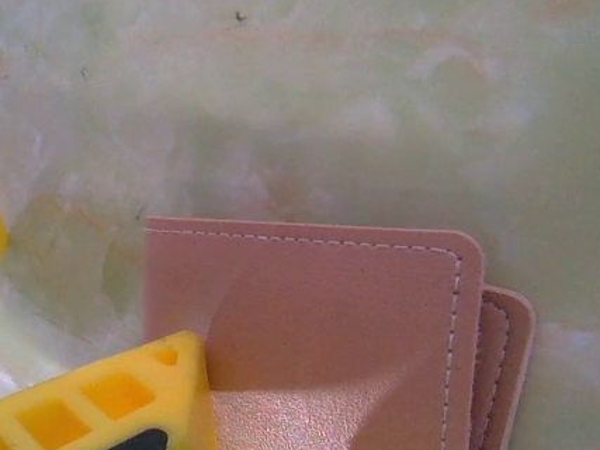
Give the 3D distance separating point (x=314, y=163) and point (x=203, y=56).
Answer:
approx. 0.038 meters
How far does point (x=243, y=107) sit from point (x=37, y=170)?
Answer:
approx. 0.079 meters
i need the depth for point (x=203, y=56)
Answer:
approx. 0.124 meters
